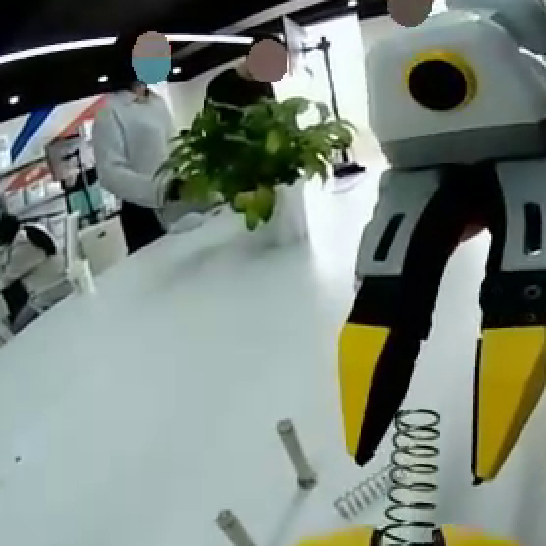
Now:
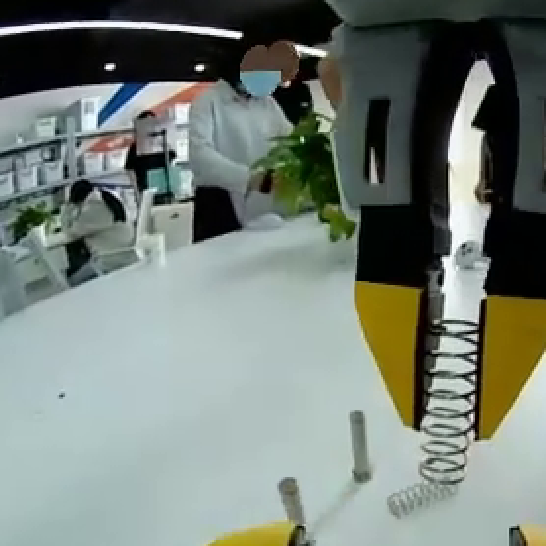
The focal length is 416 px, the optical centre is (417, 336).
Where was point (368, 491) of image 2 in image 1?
[314, 498]
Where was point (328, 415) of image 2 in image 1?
[270, 416]
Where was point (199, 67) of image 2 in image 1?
[102, 79]
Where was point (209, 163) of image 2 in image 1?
[121, 183]
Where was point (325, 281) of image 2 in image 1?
[251, 272]
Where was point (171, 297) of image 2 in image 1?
[106, 323]
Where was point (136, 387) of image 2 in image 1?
[86, 429]
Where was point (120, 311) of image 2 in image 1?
[60, 350]
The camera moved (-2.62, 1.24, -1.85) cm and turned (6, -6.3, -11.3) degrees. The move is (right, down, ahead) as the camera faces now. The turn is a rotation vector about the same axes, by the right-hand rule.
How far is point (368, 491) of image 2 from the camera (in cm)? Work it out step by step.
In image 1: (314, 498)
Lens distortion: too large to triangulate
Depth by eye ≈ 28.9 cm
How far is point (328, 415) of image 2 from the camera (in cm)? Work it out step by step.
In image 1: (270, 416)
Lens distortion: too large to triangulate
Depth by eye ≈ 37.8 cm
